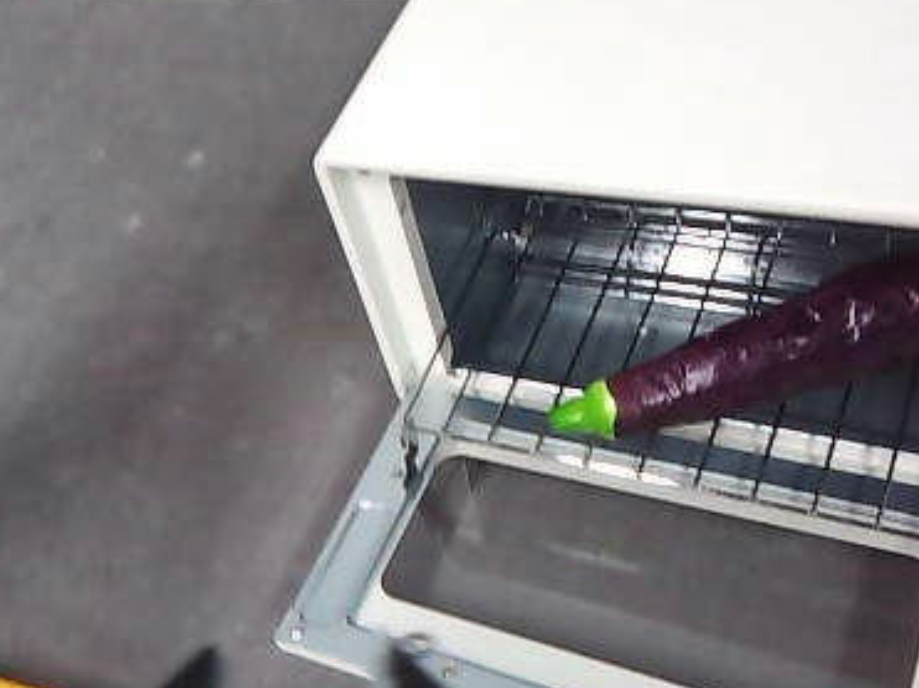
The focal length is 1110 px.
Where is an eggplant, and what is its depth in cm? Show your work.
Location: (771, 350)
Edges: (743, 317), (782, 403)
Size in pixels = √((782 - 743)² + (403 - 317)²) = 94 px
Real size ≈ 3.9 cm
Depth = focal length × real size / size in pixels = 1110 × 3.9 / 94 = 46.1 cm
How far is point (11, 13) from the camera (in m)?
1.001
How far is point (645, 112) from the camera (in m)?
0.421
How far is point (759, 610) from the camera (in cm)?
51.1
